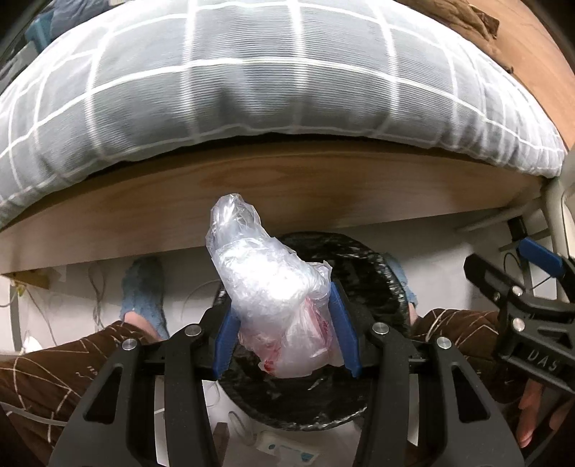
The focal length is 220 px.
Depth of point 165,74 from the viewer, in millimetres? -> about 62 millimetres
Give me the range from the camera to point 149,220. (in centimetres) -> about 18.4 centimetres
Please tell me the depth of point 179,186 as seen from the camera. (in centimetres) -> about 14.7 centimetres
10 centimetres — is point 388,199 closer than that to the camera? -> no
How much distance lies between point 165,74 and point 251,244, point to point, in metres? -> about 0.089 metres
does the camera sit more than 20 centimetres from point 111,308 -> yes
